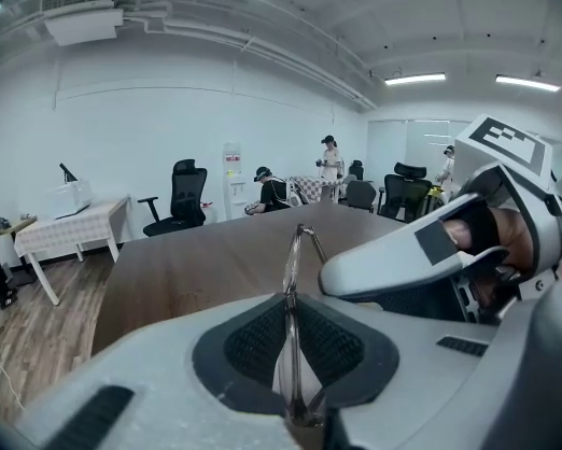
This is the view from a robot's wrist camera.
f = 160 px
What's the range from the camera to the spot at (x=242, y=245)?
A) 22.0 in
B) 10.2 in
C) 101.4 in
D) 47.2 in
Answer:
A)
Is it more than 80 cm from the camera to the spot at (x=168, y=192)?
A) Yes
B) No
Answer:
A)
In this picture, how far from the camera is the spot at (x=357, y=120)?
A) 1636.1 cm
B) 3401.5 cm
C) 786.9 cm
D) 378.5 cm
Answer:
D)
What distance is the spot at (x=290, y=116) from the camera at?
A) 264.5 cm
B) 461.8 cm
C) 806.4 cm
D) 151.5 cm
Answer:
A)
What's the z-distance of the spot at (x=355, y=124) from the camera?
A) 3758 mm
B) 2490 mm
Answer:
A)
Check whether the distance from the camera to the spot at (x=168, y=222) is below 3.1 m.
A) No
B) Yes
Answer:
B)
